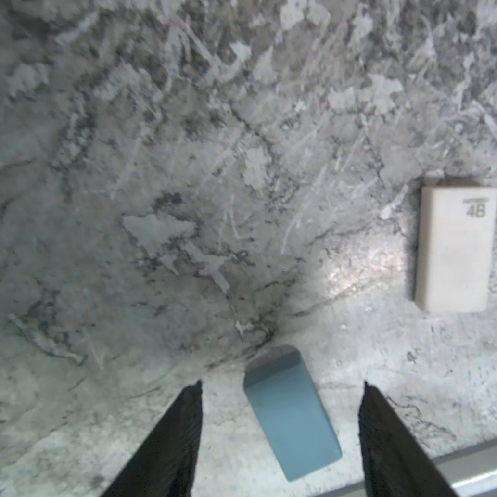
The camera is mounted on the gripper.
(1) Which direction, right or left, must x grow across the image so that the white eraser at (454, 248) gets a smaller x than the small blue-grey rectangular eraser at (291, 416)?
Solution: Left.
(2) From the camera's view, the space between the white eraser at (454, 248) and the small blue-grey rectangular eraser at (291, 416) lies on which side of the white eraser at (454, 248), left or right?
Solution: Left.
